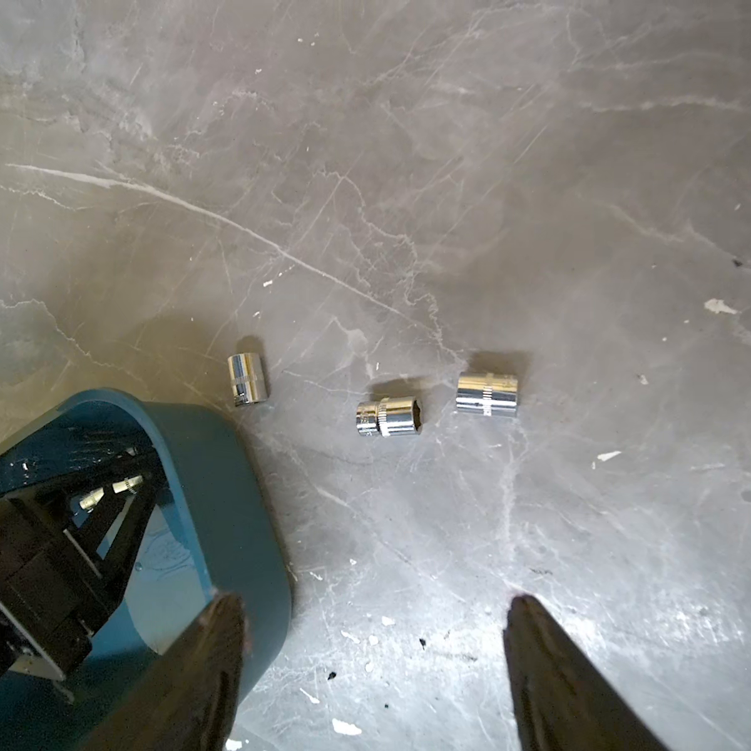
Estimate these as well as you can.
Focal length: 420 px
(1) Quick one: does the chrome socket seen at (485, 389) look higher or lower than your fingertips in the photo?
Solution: Higher.
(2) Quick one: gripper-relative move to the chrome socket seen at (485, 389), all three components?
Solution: 0.053 m to the right, then 0.002 m up, then 0.099 m forward.
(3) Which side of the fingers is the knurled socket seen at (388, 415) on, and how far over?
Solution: 0.012 m to the right.
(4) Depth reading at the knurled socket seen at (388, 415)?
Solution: 0.198 m.
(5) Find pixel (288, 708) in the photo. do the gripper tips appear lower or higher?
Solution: Higher.
